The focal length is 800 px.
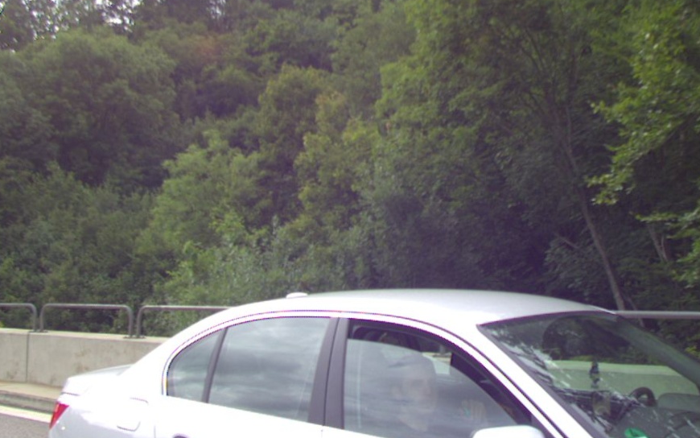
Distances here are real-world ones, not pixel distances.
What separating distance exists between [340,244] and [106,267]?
36049 mm

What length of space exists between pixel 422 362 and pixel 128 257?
53.2 m

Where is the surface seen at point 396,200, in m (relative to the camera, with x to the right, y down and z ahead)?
(1.11, -0.42, 19.44)

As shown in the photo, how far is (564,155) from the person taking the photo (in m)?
21.4

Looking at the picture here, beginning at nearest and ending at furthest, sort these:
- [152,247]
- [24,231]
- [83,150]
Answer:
[152,247]
[24,231]
[83,150]

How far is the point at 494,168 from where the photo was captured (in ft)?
64.2

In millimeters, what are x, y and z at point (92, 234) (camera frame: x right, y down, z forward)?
(-18840, 1167, 58779)

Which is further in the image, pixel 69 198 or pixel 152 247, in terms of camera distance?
pixel 69 198

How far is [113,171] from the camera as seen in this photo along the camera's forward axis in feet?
250

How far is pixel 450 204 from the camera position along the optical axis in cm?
2221

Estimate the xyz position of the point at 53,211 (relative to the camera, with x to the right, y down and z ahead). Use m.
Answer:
(-24.01, -0.54, 64.95)

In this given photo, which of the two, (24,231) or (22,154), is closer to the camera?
(24,231)

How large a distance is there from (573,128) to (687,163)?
4739 mm

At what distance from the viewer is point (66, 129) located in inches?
3025

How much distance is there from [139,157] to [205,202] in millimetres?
45308

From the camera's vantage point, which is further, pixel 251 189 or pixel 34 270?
pixel 34 270

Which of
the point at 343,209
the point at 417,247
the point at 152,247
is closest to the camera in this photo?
the point at 417,247

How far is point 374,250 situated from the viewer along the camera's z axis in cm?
2086

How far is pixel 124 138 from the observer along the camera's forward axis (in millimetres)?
78589

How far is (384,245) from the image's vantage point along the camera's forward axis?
1968 centimetres

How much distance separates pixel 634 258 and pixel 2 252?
52.3m

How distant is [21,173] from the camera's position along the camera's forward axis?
2813 inches

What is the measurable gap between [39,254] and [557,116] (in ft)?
150
